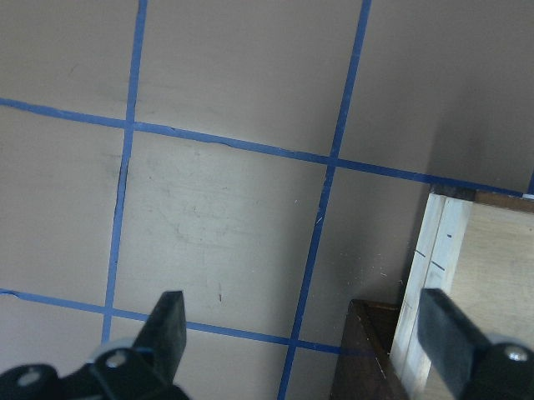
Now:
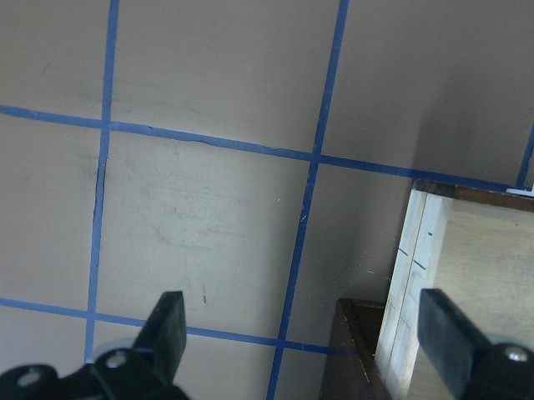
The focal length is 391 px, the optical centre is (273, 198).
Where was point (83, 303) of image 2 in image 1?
[100, 299]
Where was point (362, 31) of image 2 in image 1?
[381, 39]
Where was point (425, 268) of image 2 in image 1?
[443, 269]
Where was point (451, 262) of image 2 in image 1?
[467, 264]
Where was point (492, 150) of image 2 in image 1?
[505, 157]
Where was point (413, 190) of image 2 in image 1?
[431, 194]
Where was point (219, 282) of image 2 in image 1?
[235, 281]
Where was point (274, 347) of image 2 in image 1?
[286, 346]
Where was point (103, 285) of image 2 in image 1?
[122, 281]
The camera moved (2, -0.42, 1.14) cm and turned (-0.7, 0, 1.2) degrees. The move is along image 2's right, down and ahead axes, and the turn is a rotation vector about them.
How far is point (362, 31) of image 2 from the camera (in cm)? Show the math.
In image 1: (381, 39)
Lens distortion: small
Corrected for the turn = (381, 39) rotated by (0.7, 0, -1.2) degrees = (378, 31)
Parallax in x = 378 - 362 = 16 px
Pixels from centre = 378 - 273 = 105 px
Depth = (focal length * move right - pixels from centre * move ahead) / parallax = (391 * 2 - 105 * 1.14) / 16 = (782 - 119.7) / 16 = 662.3 / 16 = 41.4 cm
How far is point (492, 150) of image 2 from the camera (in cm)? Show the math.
In image 1: (505, 157)
Lens distortion: small
Corrected for the turn = (505, 157) rotated by (0.7, 0, -1.2) degrees = (504, 147)
Parallax in x = 504 - 492 = 12 px
Pixels from centre = 504 - 273 = 231 px
Depth = (focal length * move right - pixels from centre * move ahead) / parallax = (391 * 2 - 231 * 1.14) / 12 = (782 - 263.34) / 12 = 518.66 / 12 = 43.2 cm
